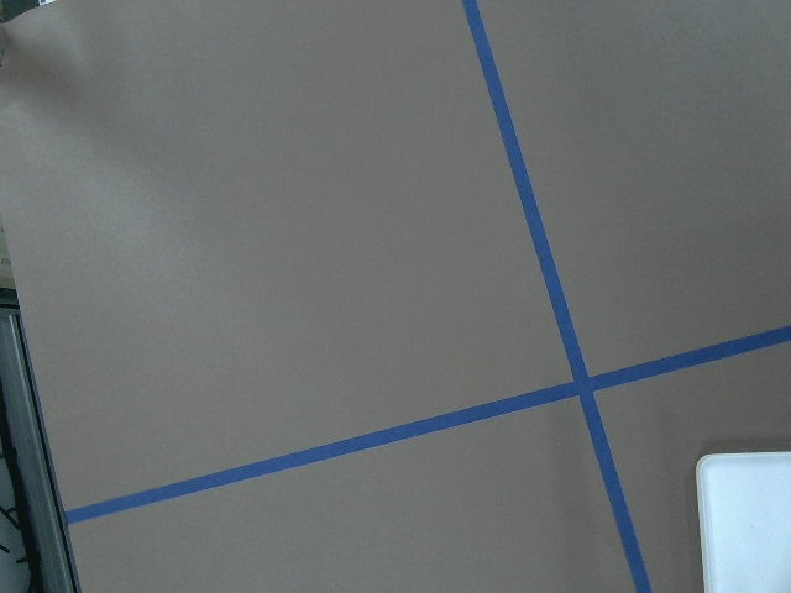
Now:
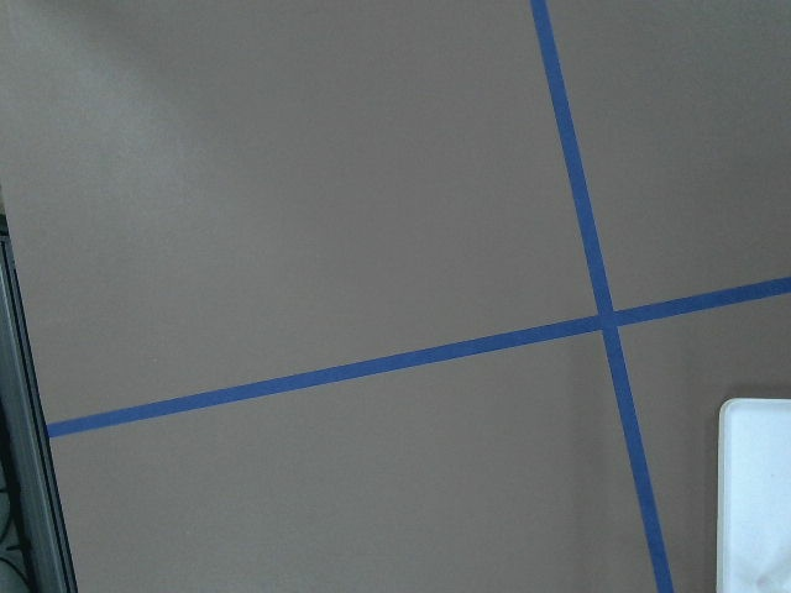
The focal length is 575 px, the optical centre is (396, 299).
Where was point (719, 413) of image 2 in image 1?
[696, 469]
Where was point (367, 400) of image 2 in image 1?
[363, 474]
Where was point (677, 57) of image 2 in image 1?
[629, 139]
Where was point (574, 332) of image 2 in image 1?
[552, 399]
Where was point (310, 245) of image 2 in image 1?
[303, 330]
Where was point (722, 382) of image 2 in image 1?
[696, 439]
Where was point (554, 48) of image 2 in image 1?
[515, 138]
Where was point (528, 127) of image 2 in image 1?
[496, 211]
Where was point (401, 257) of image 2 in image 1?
[387, 337]
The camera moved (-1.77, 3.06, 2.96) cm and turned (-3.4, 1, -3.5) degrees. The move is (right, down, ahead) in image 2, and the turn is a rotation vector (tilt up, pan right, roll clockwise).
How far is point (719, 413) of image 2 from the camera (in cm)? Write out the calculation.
Same point in image 1: (696, 469)
Lens distortion: small
With the camera's turn undone = (696, 469) rotated by (3.4, -1, 3.5) degrees = (669, 448)
Shift in x = 669 − 719 = -50 px
Pixels from centre = 669 − 396 = 273 px
Depth = (focal length × move right − pixels from centre × move ahead) / shift = (575 × (-1.77) − 273 × 2.96) / (-50) = (-1017.75 − 808.08) / (-50) = -1825.83 / (-50) = 36.5 cm
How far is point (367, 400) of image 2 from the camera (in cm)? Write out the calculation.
Same point in image 1: (363, 474)
Lens distortion: small
With the camera's turn undone = (363, 474) rotated by (3.4, -1, 3.5) degrees = (344, 435)
Shift in y = 435 − 400 = 35 px
Pixels from centre = 435 − 299 = 136 px
Depth = (focal length × move down − pixels from centre × move ahead) / shift = (575 × 3.06 − 136 × 2.96) / 35 = (1759.5 − 402.56) / 35 = 1356.94 / 35 = 38.8 cm
